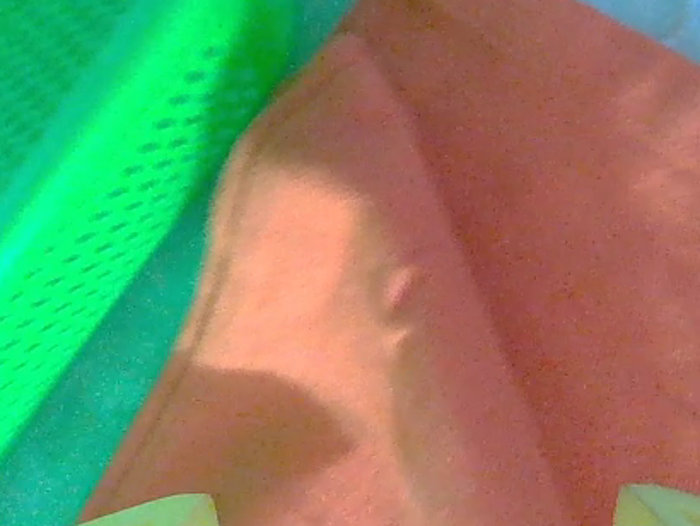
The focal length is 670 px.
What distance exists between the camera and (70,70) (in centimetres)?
25.2

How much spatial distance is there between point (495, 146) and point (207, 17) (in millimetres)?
95

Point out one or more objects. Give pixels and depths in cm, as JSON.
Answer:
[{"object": "trousers", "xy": [620, 277], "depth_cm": 18.2}]

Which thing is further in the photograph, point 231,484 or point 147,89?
point 231,484

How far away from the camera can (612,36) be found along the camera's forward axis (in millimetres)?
189

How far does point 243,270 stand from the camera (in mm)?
205

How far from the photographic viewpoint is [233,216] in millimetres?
206

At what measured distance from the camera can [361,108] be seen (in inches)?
7.99

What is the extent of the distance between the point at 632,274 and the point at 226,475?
0.141 metres

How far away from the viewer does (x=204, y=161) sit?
20.6 cm

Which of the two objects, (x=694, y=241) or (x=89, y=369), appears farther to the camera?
(x=89, y=369)

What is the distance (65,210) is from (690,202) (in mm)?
157

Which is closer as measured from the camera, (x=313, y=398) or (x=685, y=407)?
(x=685, y=407)

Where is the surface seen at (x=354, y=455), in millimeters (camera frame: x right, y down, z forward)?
(2, 59, 205)

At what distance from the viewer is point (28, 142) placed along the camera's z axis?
25.6 cm

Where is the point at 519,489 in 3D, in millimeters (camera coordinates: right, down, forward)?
(47, 63, 181)

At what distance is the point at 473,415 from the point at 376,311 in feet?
0.132

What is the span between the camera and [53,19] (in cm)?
25.7
